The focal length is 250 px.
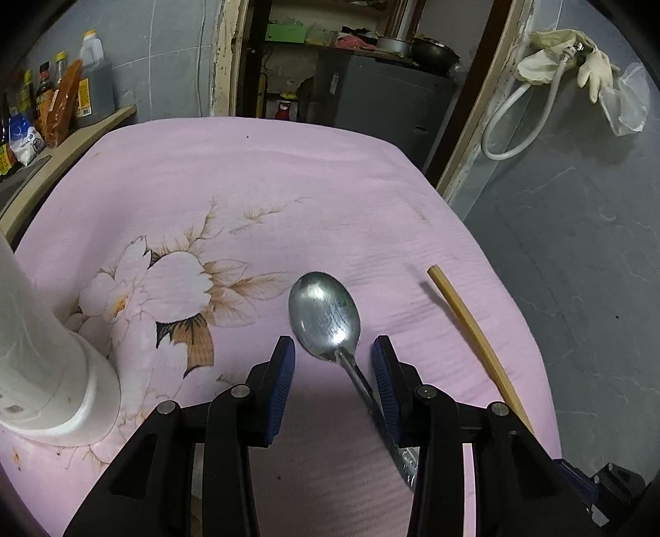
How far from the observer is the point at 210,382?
10.0 cm

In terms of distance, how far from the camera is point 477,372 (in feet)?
0.409

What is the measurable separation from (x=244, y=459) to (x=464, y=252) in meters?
0.203

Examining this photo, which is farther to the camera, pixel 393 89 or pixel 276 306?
pixel 393 89

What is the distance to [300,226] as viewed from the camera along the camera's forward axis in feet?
0.566

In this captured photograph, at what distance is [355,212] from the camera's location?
19.5 cm

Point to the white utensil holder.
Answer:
[45,364]

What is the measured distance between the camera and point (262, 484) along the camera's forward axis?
0.253 feet

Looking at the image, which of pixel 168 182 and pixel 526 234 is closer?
pixel 168 182

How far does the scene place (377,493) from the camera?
0.082 metres

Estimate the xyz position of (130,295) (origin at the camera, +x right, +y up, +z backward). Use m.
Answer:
(-0.116, -0.009, -0.112)

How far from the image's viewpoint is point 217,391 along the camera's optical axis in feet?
0.324

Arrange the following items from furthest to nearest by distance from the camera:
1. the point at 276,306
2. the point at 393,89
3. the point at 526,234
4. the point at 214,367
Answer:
the point at 393,89 → the point at 526,234 → the point at 276,306 → the point at 214,367

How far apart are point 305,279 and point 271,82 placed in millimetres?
1793

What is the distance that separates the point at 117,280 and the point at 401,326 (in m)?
0.174

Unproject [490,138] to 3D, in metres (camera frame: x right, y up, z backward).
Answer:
(0.481, 0.425, -0.567)

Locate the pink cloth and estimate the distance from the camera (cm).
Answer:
(264, 174), 20.2 cm

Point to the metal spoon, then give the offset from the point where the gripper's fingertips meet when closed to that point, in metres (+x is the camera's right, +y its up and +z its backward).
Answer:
(326, 316), offset (-0.002, 0.017, 0.013)

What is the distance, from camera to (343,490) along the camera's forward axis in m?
0.082

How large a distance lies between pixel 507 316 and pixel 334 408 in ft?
0.467
